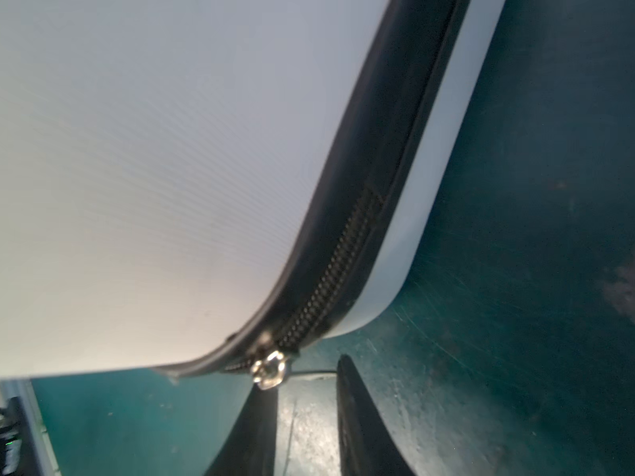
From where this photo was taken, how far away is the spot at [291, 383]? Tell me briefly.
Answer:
From the lens, the spot at [291, 383] is about 7.4in away.
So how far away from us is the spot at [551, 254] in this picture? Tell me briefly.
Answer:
The spot at [551, 254] is at a depth of 5.4in.
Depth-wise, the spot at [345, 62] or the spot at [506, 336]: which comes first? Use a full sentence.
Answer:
In the comparison between the spot at [345, 62] and the spot at [506, 336], the closer to the camera is the spot at [345, 62].
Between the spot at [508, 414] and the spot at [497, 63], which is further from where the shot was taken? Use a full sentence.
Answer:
Of the spot at [497, 63] and the spot at [508, 414], the one sitting further away is the spot at [497, 63].
